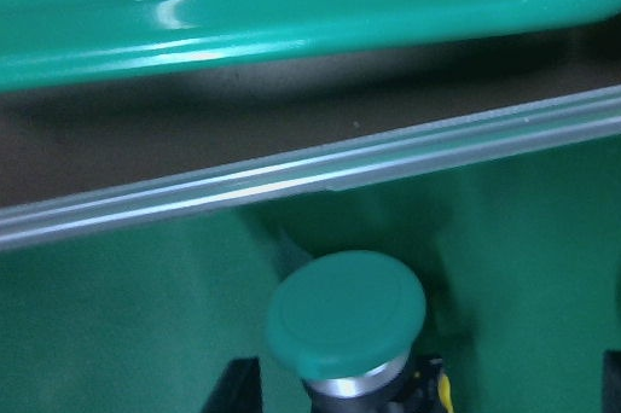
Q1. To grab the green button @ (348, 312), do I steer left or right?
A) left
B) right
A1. A

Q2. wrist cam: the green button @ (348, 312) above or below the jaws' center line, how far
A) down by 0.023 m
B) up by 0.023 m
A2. B

